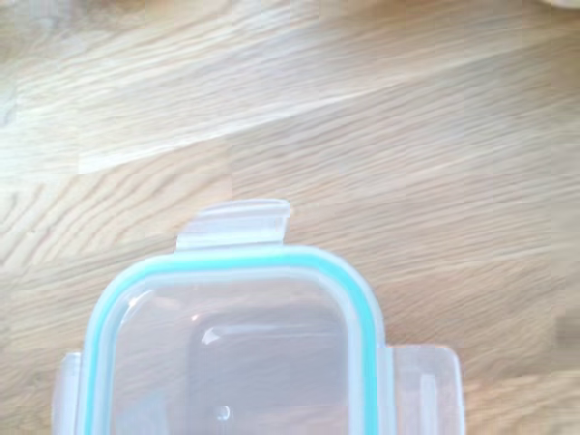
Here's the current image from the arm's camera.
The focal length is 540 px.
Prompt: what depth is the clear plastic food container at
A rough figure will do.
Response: 27 cm

